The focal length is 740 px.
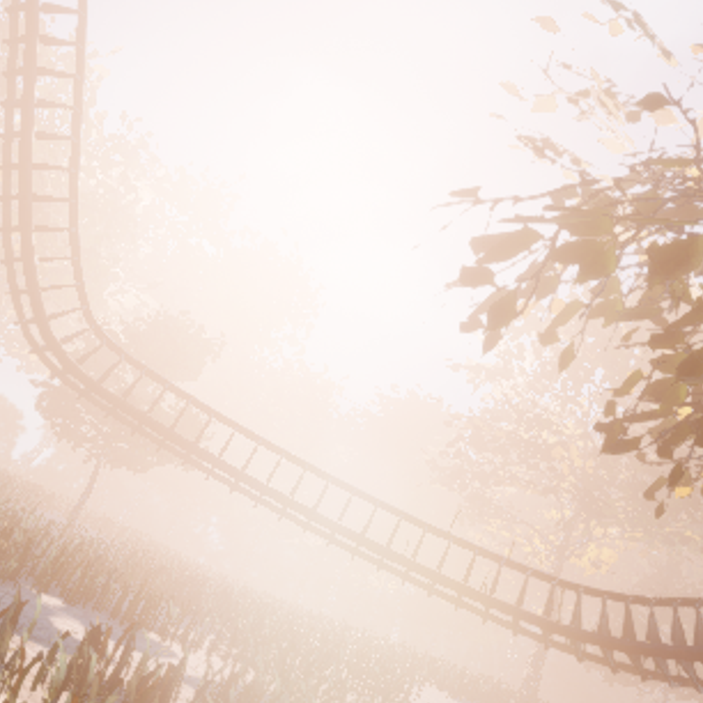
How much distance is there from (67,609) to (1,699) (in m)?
7.56

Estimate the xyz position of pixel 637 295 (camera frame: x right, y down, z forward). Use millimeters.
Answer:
(16741, -3066, 43602)

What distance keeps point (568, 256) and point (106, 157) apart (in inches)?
1642

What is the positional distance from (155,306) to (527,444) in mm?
25426

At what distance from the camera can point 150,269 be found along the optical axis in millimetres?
65681

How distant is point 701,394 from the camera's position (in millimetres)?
10275

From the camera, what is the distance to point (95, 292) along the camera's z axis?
46.6 meters

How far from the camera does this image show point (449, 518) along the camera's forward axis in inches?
2907

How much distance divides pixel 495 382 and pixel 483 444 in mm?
7172

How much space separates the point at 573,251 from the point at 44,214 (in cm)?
3580

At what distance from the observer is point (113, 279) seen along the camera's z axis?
45817mm

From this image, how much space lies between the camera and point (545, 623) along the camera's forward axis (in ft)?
70.2

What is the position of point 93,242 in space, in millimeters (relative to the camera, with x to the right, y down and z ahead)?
(-14801, -6004, 42682)

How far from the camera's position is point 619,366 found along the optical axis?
41.4 meters

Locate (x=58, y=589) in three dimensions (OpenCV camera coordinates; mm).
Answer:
(-7667, 6287, 18705)

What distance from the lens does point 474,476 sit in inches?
1645

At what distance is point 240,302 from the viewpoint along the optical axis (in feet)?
238

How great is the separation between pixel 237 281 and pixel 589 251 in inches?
2492
